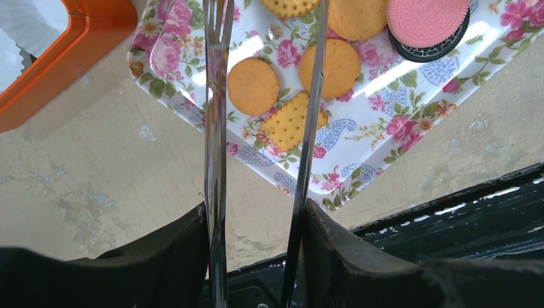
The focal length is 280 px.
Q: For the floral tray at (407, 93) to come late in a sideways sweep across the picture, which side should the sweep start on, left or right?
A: left
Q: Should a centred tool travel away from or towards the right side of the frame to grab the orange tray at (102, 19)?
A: away from
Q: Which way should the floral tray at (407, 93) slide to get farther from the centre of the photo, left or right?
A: right
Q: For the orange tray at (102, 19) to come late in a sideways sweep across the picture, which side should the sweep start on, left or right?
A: right
